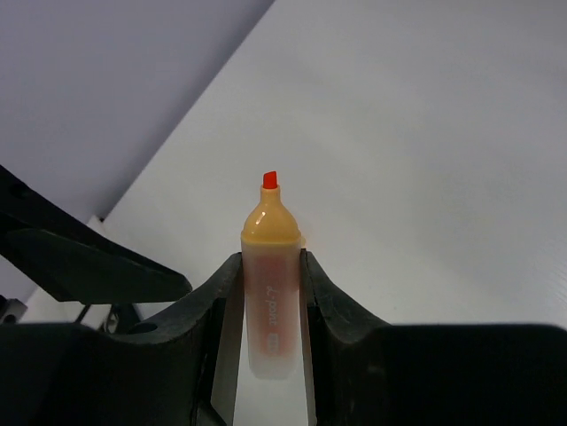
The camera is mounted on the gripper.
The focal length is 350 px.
- How far into the scene is point [81, 43], counting from the camera in meters? Answer in JSON.
- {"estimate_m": 0.449}
- How far into the scene is the uncapped orange highlighter seen at [271, 297], counting from the camera in meters? Answer in JSON.
- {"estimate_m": 0.146}
- How far into the scene is point [118, 380], counting from the camera in meters? Answer in JSON.
- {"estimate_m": 0.043}
